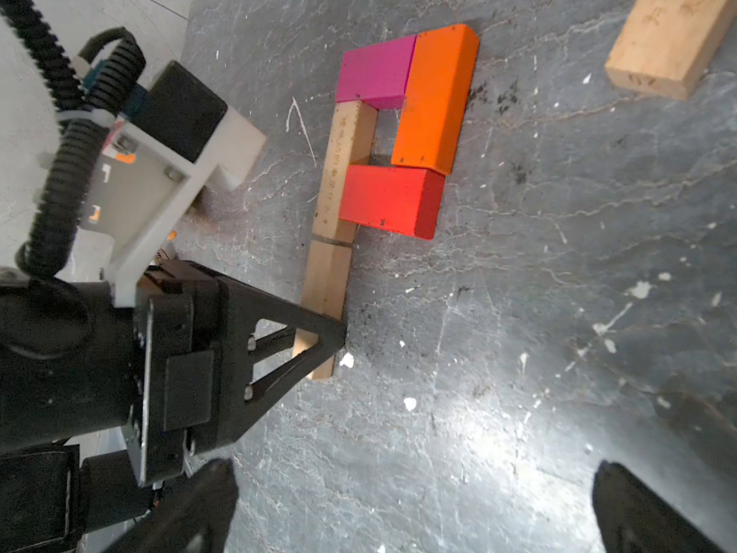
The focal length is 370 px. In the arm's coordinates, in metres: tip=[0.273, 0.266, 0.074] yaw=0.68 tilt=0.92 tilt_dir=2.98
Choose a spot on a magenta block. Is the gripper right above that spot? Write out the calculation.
Magenta block: at (374, 71)
Spot straight below the gripper: (532, 430)
Offset right in the picture ≈ -0.075 m
Offset up in the picture ≈ 0.167 m
Picture right, in the arm's axes = (cos(yaw), sin(yaw)) = (cos(0.68), sin(0.68)) = (0.778, 0.629)
Picture up, in the arm's axes = (-sin(yaw), cos(yaw)) = (-0.629, 0.778)
Move = offset right × picture right + offset up × picture up = -0.075 × (0.778, 0.629) + 0.167 × (-0.629, 0.778) = (-0.163, 0.083) m
New position = tip + move = (0.273, 0.266) + (-0.163, 0.083) = (0.110, 0.349) m
Distance to move = √((-0.163)² + 0.083²) = 0.183 m
Lined up (within 0.02 m)? 0.183 ≥ 0.02, so no
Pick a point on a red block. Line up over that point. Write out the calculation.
Red block: at (393, 198)
Spot straight below the gripper: (532, 430)
Offset right in the picture ≈ -0.061 m
Offset up in the picture ≈ 0.097 m
Picture right, in the arm's axes = (cos(yaw), sin(yaw)) = (cos(0.68), sin(0.68)) = (0.778, 0.629)
Picture up, in the arm's axes = (-sin(yaw), cos(yaw)) = (-0.629, 0.778)
Move = offset right × picture right + offset up × picture up = -0.061 × (0.778, 0.629) + 0.097 × (-0.629, 0.778) = (-0.108, 0.037) m
New position = tip + move = (0.273, 0.266) + (-0.108, 0.037) = (0.165, 0.303) m
Distance to move = √((-0.108)² + 0.037²) = 0.114 m
Lined up already (within 0.02 m)? 0.114 ≥ 0.02, so no
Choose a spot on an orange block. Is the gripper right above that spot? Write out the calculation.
Orange block: at (448, 47)
Spot straight below the gripper: (532, 430)
Offset right in the picture ≈ -0.024 m
Offset up in the picture ≈ 0.156 m
Picture right, in the arm's axes = (cos(yaw), sin(yaw)) = (cos(0.68), sin(0.68)) = (0.778, 0.629)
Picture up, in the arm's axes = (-sin(yaw), cos(yaw)) = (-0.629, 0.778)
Move = offset right × picture right + offset up × picture up = -0.024 × (0.778, 0.629) + 0.156 × (-0.629, 0.778) = (-0.117, 0.106) m
New position = tip + move = (0.273, 0.266) + (-0.117, 0.106) = (0.156, 0.372) m
Distance to move = √((-0.117)² + 0.106²) = 0.158 m
Lined up (within 0.02 m)? 0.158 ≥ 0.02, so no
